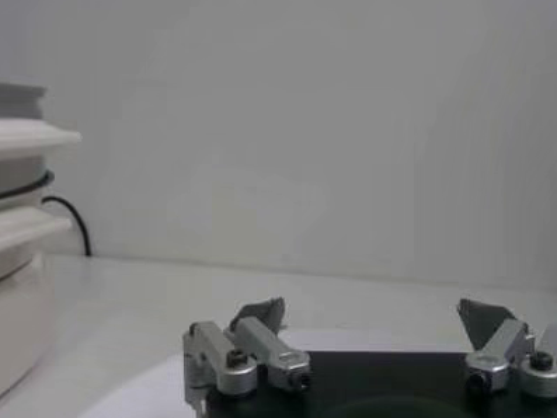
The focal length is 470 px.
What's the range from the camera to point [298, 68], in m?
0.560

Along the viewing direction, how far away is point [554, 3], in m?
0.471

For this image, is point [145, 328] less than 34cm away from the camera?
Nope

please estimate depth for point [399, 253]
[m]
0.576

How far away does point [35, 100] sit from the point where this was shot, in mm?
371

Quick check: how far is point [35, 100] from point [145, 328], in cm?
22.3

